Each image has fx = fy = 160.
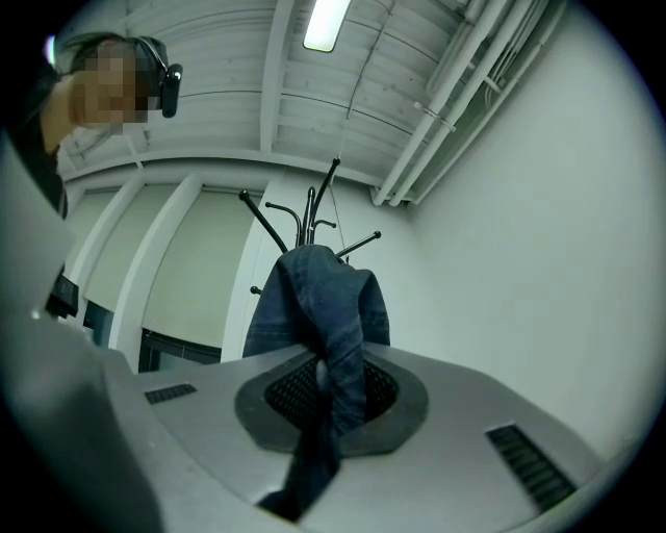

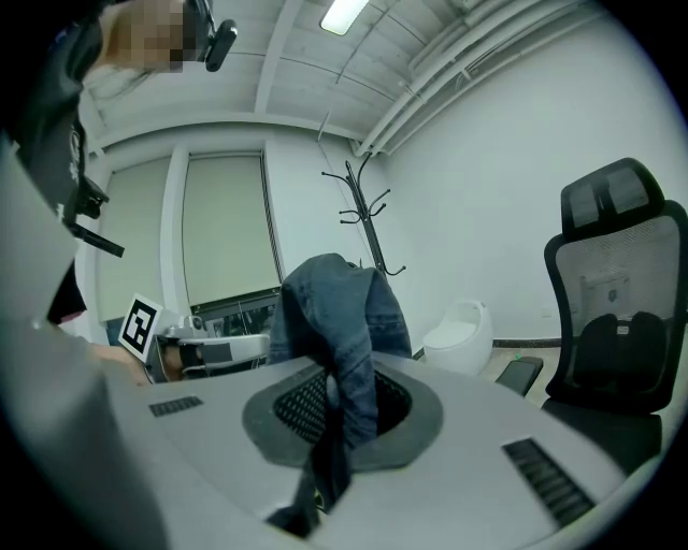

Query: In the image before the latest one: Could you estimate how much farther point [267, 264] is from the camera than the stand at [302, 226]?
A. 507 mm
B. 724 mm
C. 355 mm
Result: A
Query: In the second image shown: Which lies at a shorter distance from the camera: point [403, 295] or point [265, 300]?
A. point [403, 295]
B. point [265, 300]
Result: B
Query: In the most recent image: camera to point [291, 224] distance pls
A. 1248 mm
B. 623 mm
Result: A
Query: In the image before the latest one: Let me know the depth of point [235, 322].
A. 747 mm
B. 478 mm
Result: A
